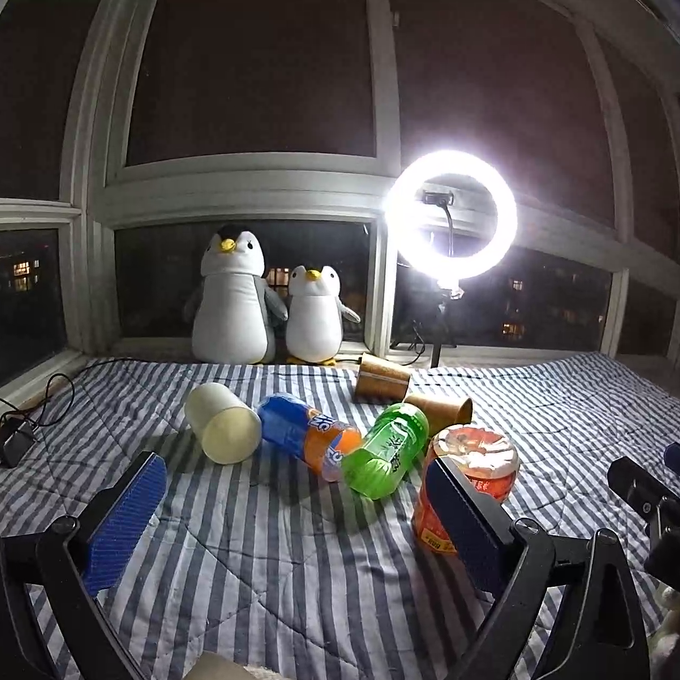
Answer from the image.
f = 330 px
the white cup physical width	2.7 in.
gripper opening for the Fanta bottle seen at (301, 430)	2.3 in.
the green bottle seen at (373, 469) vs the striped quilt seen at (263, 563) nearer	The striped quilt.
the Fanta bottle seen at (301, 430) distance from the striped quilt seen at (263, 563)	6.0 in.
